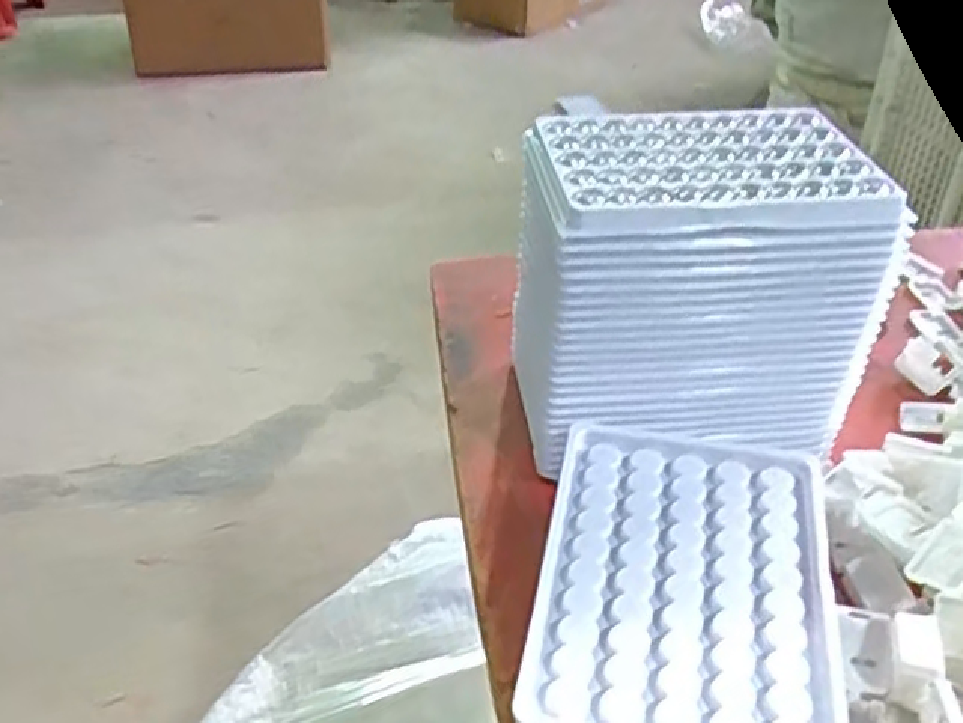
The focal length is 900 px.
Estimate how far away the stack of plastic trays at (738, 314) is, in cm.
37.4
